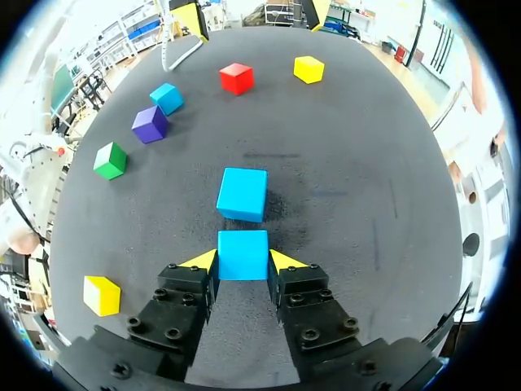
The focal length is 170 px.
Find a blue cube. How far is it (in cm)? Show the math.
Pixel: (242, 252)
Endpoints: (218, 255), (268, 255)
Apparent size = 268 - 218 = 50 px
True size ≈ 2.9 cm
Distance from the camera = focal length · true size / apparent size = 170 · 2.9 / 50 = 9.9 cm
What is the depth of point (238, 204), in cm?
10.8
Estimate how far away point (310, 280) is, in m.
0.063
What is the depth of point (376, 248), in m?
0.112
